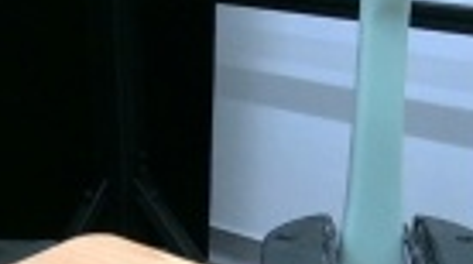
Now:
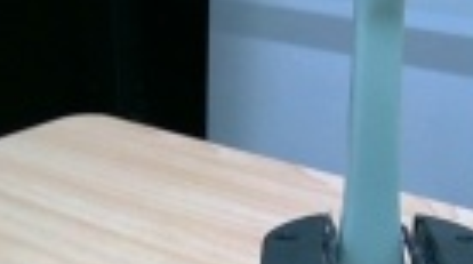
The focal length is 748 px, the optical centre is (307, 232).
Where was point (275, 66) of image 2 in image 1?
[278, 135]
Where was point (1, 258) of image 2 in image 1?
out of view
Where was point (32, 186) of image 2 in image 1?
out of view
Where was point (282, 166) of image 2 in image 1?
out of view
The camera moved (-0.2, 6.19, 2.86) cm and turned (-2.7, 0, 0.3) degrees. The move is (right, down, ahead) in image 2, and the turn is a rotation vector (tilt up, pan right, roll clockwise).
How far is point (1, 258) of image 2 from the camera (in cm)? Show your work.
Match in image 1: out of view, so can't triangulate
Depth ~ 35.3 cm
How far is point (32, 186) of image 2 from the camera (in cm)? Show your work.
Match in image 1: out of view, so can't triangulate
Depth ~ 43.2 cm
